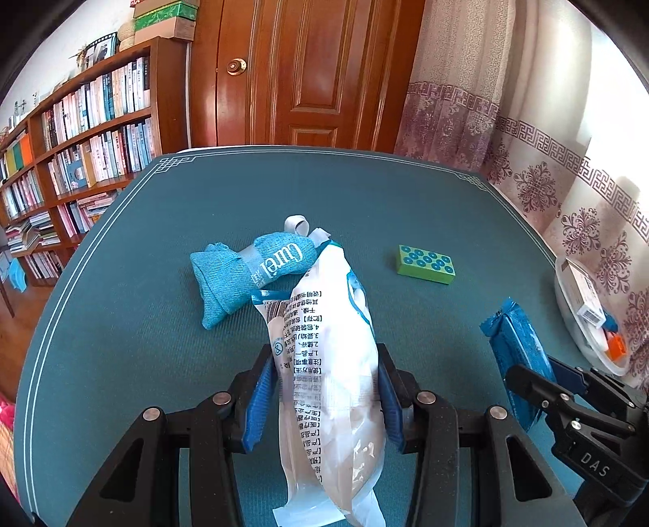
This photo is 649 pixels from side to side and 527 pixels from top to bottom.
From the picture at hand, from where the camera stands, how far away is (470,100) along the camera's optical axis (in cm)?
41.4

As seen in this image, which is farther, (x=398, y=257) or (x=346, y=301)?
(x=398, y=257)

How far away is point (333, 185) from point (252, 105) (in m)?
0.717

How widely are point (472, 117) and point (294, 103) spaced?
0.634 meters

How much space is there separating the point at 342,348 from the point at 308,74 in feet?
3.227

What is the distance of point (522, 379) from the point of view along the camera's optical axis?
0.115 metres

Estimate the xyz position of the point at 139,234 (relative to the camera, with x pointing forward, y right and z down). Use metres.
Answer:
(0.235, -0.226, -0.060)

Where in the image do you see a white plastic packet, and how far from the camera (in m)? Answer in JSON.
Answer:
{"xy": [333, 365], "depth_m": 0.087}

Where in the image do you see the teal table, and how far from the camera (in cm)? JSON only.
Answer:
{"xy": [162, 324], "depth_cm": 17.0}

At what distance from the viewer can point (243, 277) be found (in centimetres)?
16.8

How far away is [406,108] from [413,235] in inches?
28.80

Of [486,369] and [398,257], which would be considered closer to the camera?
[486,369]

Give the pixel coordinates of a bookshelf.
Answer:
[81,161]

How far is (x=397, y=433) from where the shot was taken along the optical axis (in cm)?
6.8

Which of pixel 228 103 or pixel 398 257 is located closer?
pixel 398 257

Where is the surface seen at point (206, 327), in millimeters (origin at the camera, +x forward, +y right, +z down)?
(160, -84, 30)

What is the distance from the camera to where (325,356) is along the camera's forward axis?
0.089 metres

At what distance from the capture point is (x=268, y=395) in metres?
0.094

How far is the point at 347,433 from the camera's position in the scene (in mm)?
74

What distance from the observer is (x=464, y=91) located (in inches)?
15.79
